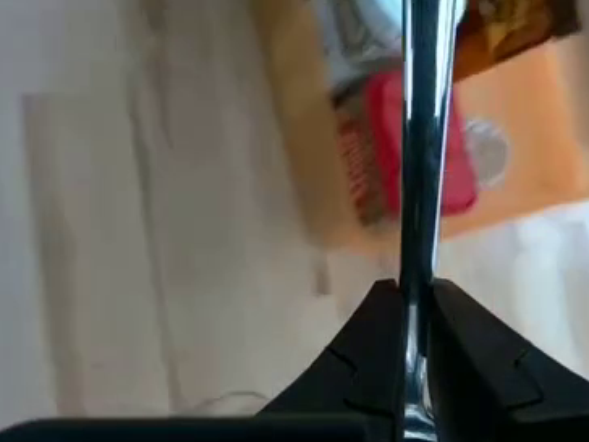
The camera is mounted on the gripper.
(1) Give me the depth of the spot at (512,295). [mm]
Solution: Roughly 332 millimetres from the viewpoint.
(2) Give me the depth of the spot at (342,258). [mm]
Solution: Roughly 290 millimetres from the viewpoint.
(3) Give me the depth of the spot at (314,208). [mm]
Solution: Roughly 263 millimetres from the viewpoint.
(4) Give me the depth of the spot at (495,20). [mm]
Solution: Roughly 248 millimetres from the viewpoint.
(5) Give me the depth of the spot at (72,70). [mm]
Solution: Roughly 253 millimetres from the viewpoint.
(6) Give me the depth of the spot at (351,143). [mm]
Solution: Roughly 232 millimetres from the viewpoint.
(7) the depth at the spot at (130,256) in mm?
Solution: 250 millimetres or so.
